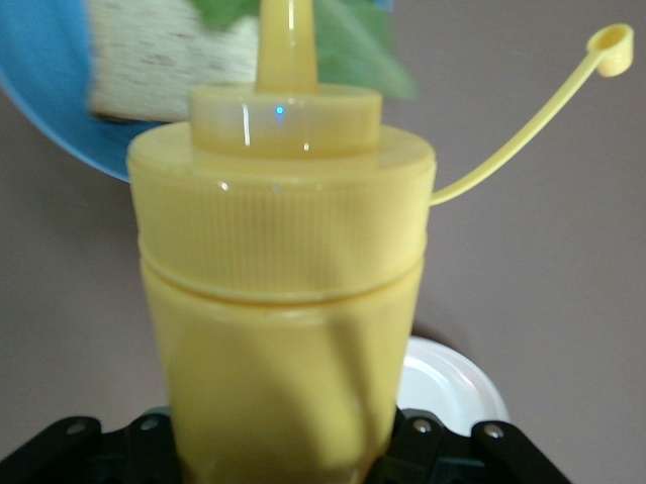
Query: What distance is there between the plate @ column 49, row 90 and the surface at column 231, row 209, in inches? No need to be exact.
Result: 8 in.
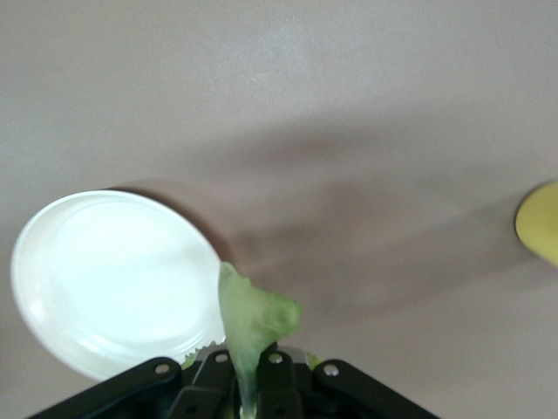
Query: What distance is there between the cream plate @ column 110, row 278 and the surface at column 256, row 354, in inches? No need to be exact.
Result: 10 in.
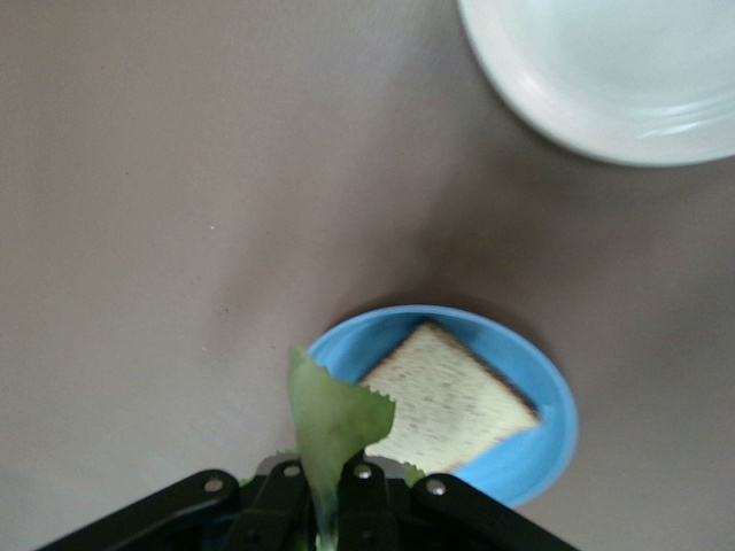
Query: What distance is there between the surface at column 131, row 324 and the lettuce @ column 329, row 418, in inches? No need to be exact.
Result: 12 in.
